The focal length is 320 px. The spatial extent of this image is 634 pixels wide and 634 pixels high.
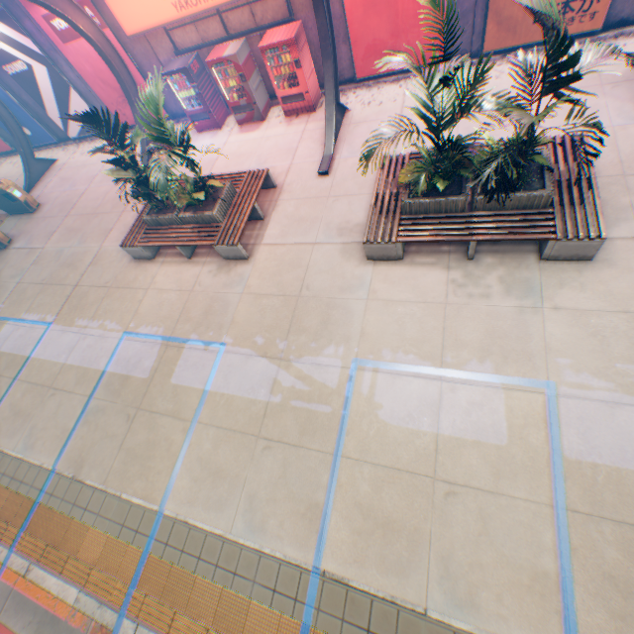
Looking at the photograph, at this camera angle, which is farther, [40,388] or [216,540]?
[40,388]

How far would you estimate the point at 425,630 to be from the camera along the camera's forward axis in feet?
13.0

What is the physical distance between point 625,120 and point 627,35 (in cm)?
324

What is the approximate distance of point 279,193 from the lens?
29.3 feet

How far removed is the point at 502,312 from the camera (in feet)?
18.1

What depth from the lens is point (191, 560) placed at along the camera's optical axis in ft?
16.9

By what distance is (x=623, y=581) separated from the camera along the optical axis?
3664 millimetres

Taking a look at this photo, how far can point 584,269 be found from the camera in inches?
215

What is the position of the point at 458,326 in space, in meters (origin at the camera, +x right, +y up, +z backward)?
(2.52, -0.17, -5.65)

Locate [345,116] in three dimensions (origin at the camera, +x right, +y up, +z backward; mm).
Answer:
(872, 6195, -9789)

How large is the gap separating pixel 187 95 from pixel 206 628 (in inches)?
554

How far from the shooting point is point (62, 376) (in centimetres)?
800

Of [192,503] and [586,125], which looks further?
[192,503]

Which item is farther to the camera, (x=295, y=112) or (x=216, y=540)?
(x=295, y=112)

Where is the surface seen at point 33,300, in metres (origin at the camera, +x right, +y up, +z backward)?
(-8.98, 0.52, -10.03)

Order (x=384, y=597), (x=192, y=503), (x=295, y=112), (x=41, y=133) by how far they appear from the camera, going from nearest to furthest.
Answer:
1. (x=384, y=597)
2. (x=192, y=503)
3. (x=295, y=112)
4. (x=41, y=133)

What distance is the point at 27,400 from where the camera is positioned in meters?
7.97

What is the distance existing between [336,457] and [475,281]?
4055 mm

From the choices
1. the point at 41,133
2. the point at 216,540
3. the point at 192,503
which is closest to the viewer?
the point at 216,540

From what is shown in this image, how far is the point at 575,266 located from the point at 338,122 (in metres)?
7.28

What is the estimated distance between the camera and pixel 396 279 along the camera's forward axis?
6477mm

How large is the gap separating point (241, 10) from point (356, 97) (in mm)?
4066

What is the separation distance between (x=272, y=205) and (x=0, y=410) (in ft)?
28.9
